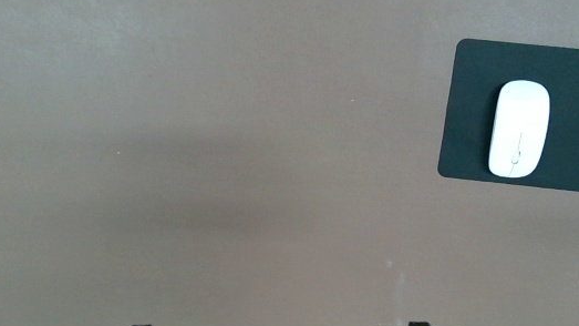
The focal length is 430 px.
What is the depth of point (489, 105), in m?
0.50
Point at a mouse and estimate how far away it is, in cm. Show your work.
Position in the image: (519, 130)
Endpoints: (511, 177), (527, 81)
Size in pixels = sqrt((527 - 511)^2 + (177 - 81)^2) = 97 px
True size: about 11.0 cm
Depth = focal length * true size / size in pixels = 430 * 11.0 / 97 = 48.8 cm
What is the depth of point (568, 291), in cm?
53.8
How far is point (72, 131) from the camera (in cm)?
54.6
